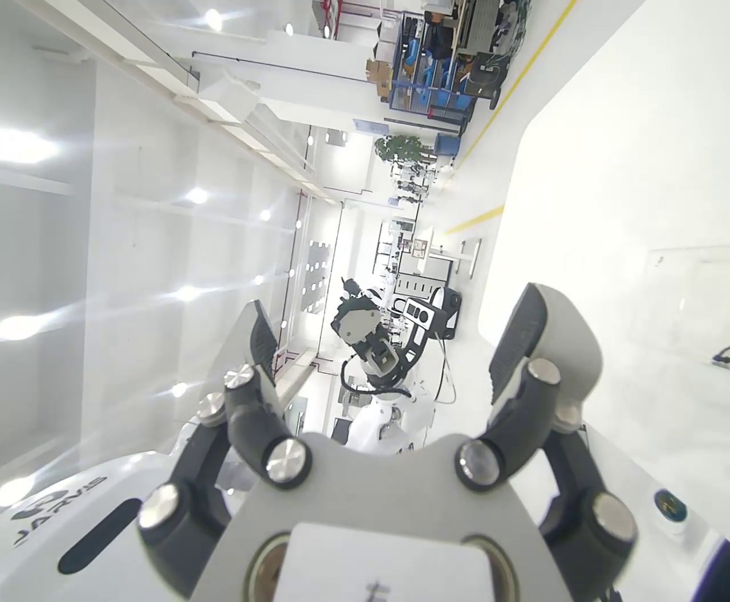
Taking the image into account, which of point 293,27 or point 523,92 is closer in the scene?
point 523,92

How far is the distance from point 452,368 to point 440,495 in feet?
10.540

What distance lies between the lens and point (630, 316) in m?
0.293

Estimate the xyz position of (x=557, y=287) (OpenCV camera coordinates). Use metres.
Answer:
(0.290, 0.010, 0.430)

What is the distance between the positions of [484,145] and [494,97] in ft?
1.855

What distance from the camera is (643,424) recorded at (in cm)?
25.5

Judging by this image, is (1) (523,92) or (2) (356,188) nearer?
(1) (523,92)

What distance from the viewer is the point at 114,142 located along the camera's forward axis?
3.616 meters

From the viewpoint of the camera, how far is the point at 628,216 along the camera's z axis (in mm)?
323

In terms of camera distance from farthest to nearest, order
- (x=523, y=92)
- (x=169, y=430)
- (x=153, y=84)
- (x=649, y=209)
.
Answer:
(x=169, y=430), (x=153, y=84), (x=523, y=92), (x=649, y=209)

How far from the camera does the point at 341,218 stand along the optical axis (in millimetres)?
7295

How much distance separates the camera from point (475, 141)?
3.807m

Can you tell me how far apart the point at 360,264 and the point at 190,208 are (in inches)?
158.91

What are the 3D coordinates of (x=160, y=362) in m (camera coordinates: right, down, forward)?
(-4.067, 1.452, 4.568)

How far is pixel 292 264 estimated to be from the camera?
24.915ft

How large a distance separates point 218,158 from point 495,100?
5112 millimetres

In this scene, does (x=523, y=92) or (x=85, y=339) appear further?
(x=85, y=339)

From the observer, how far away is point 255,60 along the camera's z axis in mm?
4422

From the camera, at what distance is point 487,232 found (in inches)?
104.87

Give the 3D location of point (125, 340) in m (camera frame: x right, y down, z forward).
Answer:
(-4.129, 0.933, 4.013)

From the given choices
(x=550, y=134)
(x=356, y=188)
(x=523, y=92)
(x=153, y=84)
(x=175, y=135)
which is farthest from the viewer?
(x=356, y=188)

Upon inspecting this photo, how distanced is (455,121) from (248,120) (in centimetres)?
400.6

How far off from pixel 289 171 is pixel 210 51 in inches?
99.28
